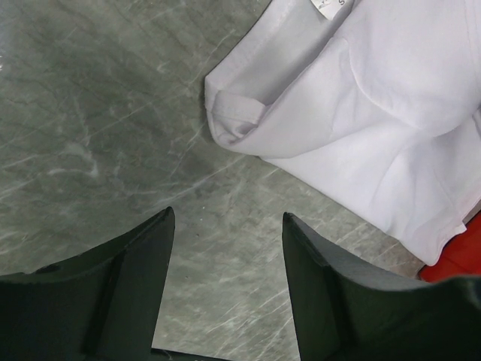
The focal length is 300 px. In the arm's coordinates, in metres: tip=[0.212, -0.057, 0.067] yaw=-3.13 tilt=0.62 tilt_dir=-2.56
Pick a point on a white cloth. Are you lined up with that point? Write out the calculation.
White cloth: at (363, 110)
Where the gripper would land, going straight down: (183, 166)
Gap right in the image ≈ 0.147 m
Gap up in the image ≈ 0.018 m
Image right, in the arm's axes = (cos(yaw), sin(yaw)) = (cos(-3.13), sin(-3.13)) = (-1.000, -0.012)
Image up, in the arm's axes = (-sin(yaw), cos(yaw)) = (0.012, -1.000)
Move = gap right × image right + gap up × image up = 0.147 × (-1.000, -0.012) + 0.018 × (0.012, -1.000) = (-0.147, -0.020) m
New position = tip + move = (0.212, -0.057) + (-0.147, -0.020) = (0.065, -0.077) m
Length of the move = √((-0.147)² + (-0.020)²) = 0.148 m
Lined up (within 0.02 m)? 0.148 ≥ 0.02, so no
